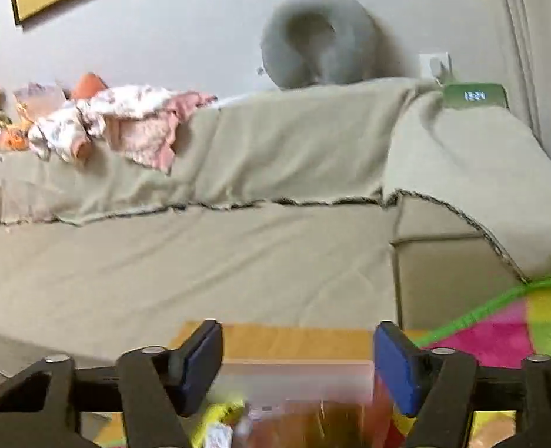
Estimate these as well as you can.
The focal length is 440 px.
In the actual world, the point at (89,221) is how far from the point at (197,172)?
Approx. 42.3 centimeters.
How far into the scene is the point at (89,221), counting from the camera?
Approx. 132.3 centimeters.
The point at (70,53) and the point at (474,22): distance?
Approx. 138.2 centimeters.
